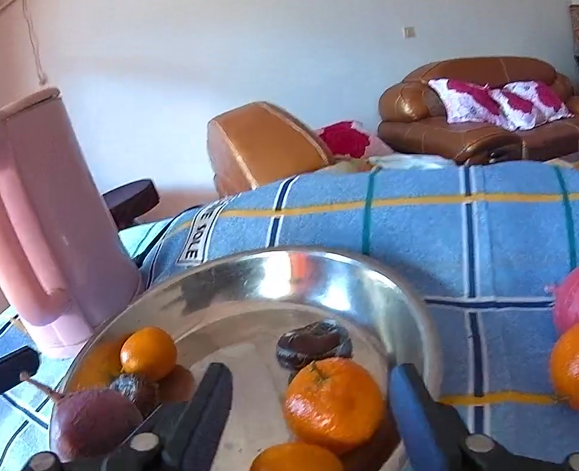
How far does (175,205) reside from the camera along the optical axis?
2.343 metres

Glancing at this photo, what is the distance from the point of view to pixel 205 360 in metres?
0.240

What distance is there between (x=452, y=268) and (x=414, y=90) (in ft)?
7.554

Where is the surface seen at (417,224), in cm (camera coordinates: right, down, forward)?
(9.3, -0.9, 25.4)

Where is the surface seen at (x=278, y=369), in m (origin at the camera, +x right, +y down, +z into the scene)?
(-0.007, 0.084, 0.219)

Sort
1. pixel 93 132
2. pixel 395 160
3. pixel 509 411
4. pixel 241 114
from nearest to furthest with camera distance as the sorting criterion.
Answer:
pixel 509 411, pixel 241 114, pixel 395 160, pixel 93 132

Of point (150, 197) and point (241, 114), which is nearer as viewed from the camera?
point (241, 114)

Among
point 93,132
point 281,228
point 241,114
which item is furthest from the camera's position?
point 93,132

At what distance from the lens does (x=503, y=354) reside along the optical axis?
0.569 feet

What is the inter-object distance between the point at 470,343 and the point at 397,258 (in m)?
0.084

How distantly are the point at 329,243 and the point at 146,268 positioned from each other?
217 millimetres

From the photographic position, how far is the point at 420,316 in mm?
177

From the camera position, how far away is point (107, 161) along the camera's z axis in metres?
2.110

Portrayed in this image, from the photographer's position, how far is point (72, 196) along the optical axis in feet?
0.889

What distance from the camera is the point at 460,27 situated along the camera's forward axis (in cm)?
238.3

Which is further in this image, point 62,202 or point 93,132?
point 93,132

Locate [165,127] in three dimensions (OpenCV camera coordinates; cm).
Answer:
(-78.6, -69.6, 215.3)

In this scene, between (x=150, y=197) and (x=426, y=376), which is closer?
(x=426, y=376)

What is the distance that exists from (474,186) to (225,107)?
2184 millimetres

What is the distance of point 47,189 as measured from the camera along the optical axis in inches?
9.70

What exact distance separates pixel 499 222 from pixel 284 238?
0.168 meters

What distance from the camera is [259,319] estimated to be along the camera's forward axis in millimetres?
263

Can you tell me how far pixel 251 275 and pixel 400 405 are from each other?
193mm
